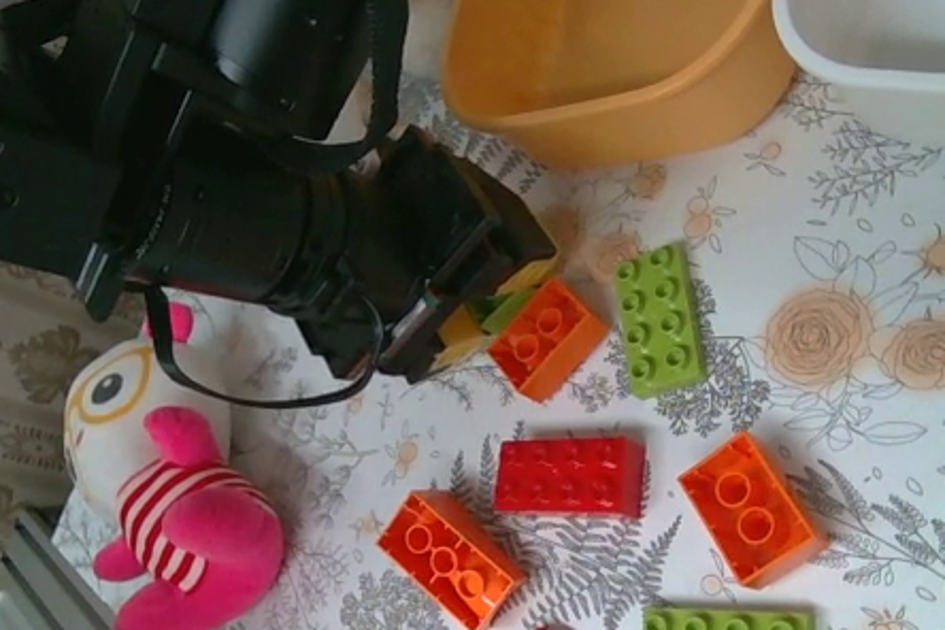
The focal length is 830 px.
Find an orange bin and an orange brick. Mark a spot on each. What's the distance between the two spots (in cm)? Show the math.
Orange bin: pixel (609, 43), depth: about 41.8 cm
Orange brick: pixel (741, 496), depth: about 30.7 cm
Difference across the image: about 22.3 cm
Depth difference = 41.8 - 30.7 = 11.1 cm
Straight-line distance = sqrt(difference across the image^2 + depth difference^2) = sqrt(22.3^2 + 11.1^2) = 24.9 cm
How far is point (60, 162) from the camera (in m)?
0.20
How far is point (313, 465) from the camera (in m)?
0.48
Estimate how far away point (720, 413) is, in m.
0.34
